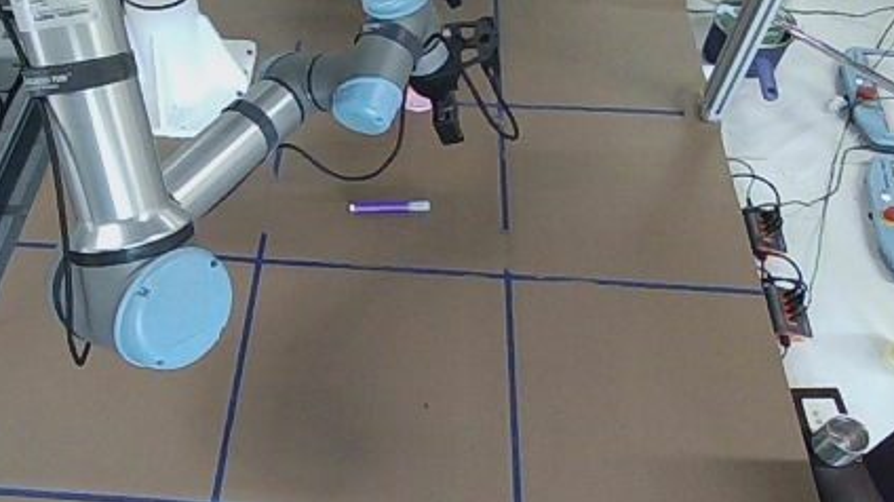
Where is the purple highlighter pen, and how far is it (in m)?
(403, 207), 1.314 m
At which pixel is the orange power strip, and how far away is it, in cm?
(766, 228), 137.5 cm
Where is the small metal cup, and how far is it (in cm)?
(842, 441), 109.5 cm
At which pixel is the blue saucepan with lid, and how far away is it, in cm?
(781, 30), 162.9 cm
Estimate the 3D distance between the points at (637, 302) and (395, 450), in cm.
45.6
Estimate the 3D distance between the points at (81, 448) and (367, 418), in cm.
39.8
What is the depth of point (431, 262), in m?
1.257
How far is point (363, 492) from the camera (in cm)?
103.5
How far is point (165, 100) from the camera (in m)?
1.389
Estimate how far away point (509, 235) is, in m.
1.290
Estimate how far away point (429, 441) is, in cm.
107.8
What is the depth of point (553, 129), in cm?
144.1
